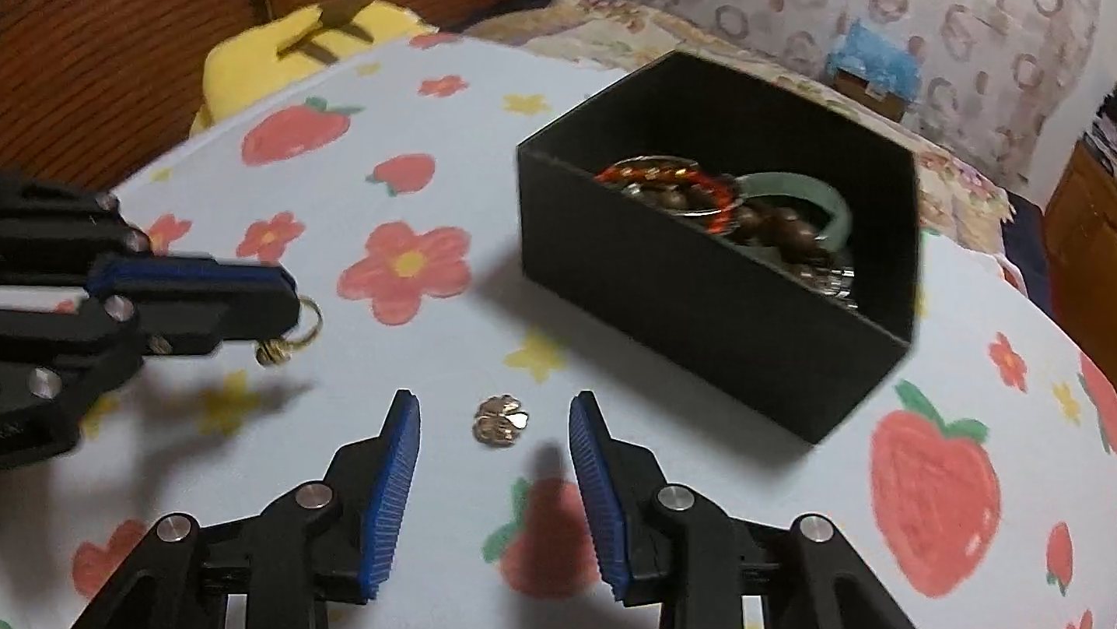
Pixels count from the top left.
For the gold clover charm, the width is 1.5cm.
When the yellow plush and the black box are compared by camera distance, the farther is the yellow plush.
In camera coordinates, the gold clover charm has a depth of 14.2cm.
